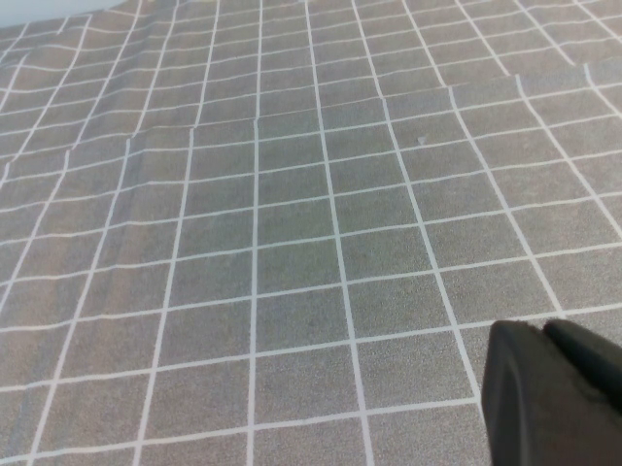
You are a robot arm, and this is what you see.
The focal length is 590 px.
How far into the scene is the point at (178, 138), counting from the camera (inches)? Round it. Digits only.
18

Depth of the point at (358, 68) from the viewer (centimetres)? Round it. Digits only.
51

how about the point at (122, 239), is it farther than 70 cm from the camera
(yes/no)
no

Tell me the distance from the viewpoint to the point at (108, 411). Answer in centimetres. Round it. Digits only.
28

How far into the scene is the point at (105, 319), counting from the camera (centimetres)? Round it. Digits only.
33

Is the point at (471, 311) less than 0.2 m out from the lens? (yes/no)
no

